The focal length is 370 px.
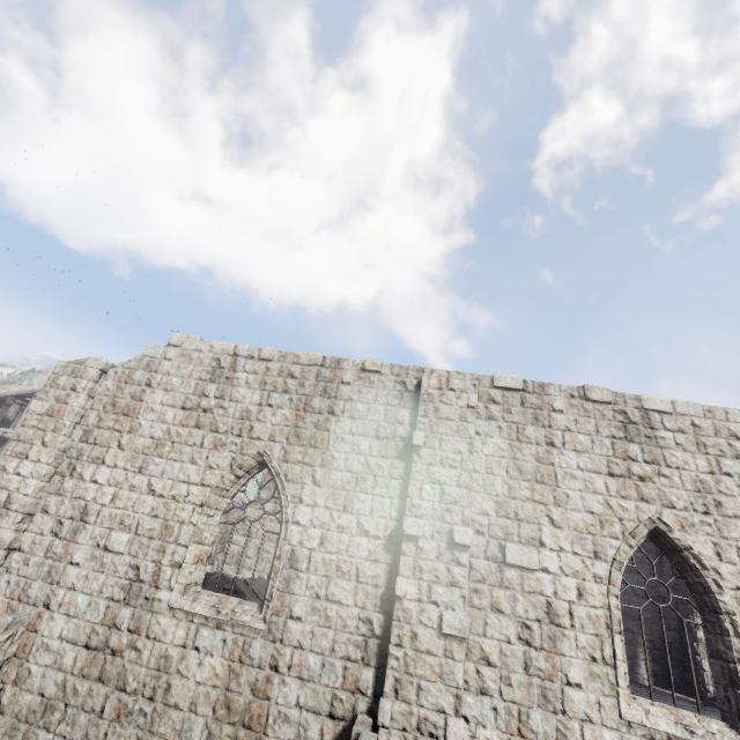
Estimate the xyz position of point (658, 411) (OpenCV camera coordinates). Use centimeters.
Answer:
(646, 92, 828)

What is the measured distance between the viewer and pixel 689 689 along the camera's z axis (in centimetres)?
1297

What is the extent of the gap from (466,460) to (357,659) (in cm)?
419

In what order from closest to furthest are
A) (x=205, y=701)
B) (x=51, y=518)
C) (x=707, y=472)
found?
(x=205, y=701) < (x=707, y=472) < (x=51, y=518)

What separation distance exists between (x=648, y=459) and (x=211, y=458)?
9703mm

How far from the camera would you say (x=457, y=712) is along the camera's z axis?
599 centimetres

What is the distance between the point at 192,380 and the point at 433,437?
20.8ft

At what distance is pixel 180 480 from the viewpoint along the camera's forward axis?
28.1ft

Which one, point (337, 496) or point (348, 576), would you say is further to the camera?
point (337, 496)

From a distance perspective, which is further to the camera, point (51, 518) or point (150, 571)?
point (51, 518)

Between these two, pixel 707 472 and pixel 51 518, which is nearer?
pixel 707 472

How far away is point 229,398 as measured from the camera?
941 centimetres

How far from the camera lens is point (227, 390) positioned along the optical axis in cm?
952

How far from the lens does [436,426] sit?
8289 millimetres

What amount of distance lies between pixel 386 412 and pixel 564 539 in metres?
4.42

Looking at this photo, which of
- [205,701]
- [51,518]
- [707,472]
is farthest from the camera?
[51,518]

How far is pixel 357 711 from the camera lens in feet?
21.0

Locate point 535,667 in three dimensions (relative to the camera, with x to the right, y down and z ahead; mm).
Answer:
(2880, 5168, 6422)

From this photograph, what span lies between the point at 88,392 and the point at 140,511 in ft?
11.5

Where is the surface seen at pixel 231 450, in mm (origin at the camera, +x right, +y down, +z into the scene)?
(-3282, 1909, 8789)

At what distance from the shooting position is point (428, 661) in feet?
20.8

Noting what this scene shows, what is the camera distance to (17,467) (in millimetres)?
8672

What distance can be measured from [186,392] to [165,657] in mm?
5557
